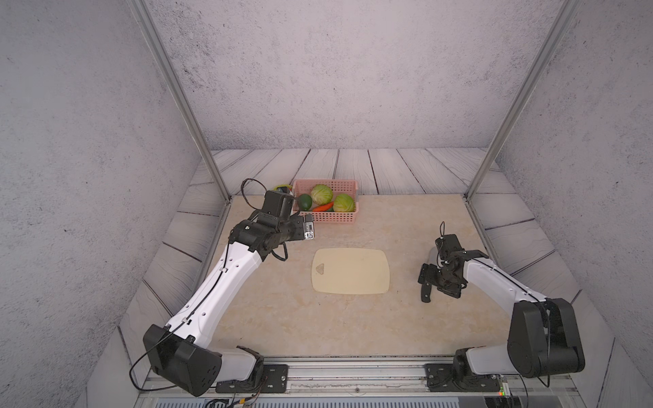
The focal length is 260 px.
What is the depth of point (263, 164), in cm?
114.1
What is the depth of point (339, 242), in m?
1.067
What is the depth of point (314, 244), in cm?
106.4
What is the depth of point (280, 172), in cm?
116.9
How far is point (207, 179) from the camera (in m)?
1.116
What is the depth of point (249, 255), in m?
0.485
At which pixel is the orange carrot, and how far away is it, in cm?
(324, 207), 117.5 cm
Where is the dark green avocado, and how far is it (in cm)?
(303, 201), 116.8 cm
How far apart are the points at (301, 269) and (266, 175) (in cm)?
47.1
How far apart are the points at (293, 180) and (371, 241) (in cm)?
46.0
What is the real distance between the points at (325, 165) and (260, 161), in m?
0.287
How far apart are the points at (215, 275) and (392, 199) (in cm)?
93.6
